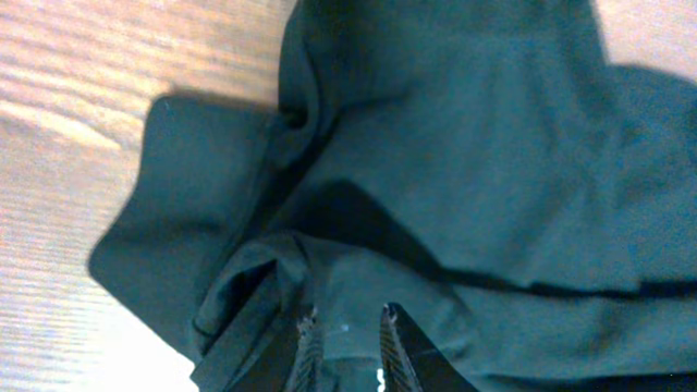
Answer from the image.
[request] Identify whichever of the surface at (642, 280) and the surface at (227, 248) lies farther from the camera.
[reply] The surface at (642, 280) is more distant.
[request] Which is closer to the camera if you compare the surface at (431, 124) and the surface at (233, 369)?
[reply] Should be the surface at (233, 369).
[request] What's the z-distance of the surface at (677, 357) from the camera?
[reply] It's 0.26 meters away.
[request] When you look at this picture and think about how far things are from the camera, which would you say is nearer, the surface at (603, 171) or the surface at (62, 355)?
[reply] I'd say the surface at (62, 355).
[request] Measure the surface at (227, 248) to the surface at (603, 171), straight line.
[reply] Just about 0.27 meters.
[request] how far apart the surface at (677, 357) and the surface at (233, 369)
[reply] I'd say 0.31 meters.
